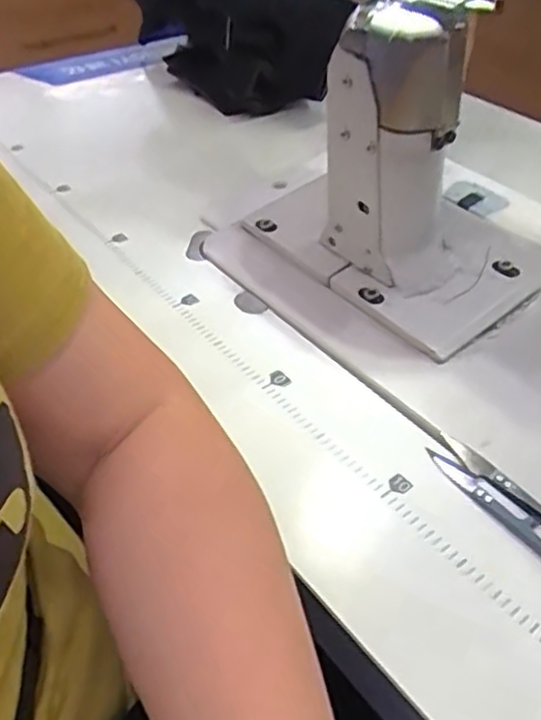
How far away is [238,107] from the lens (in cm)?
67.7

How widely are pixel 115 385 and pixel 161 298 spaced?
187 mm

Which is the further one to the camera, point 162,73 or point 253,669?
point 162,73

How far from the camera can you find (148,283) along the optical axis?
1.556 ft

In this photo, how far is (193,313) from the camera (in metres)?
0.459

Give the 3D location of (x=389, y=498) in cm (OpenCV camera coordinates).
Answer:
(6.0, 7.0, 35.1)

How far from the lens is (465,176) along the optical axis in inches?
21.58

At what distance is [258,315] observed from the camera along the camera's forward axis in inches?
18.05

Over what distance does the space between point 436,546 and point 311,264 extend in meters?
0.216

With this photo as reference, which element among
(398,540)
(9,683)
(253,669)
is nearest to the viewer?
(253,669)

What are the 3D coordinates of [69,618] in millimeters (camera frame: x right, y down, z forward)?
(-97, 125, 339)

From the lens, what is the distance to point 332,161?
0.421 meters

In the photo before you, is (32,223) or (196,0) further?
(196,0)

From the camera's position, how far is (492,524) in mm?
339

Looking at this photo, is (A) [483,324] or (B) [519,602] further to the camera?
(A) [483,324]

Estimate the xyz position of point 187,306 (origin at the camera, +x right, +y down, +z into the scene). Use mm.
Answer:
(-57, -37, 465)

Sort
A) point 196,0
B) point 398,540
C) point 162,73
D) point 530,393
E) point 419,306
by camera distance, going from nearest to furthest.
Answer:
point 398,540 → point 530,393 → point 419,306 → point 196,0 → point 162,73

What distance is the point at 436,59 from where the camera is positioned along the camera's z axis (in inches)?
13.38

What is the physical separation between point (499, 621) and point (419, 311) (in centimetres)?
19.3

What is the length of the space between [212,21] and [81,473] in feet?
1.779

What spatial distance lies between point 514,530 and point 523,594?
3.4 centimetres

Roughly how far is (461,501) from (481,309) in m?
0.138

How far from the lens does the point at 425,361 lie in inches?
16.36
